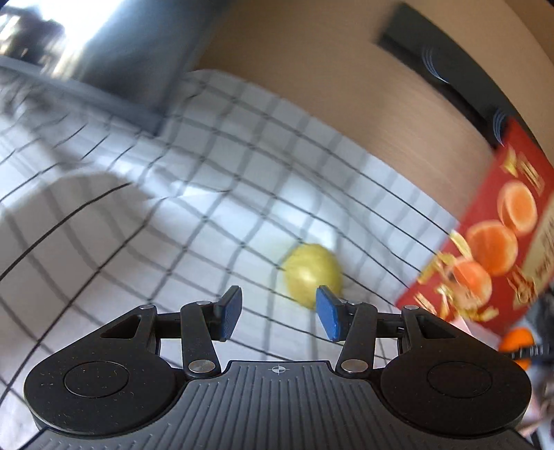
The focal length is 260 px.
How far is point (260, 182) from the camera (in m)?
0.288
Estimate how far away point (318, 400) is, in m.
0.047
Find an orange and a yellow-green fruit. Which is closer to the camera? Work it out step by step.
Orange: pixel (493, 244), depth ≈ 26.5 cm
Yellow-green fruit: pixel (310, 268), depth ≈ 23.7 cm
Comparison: 23.7 < 26.5
Closer: yellow-green fruit
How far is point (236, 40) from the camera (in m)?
0.271
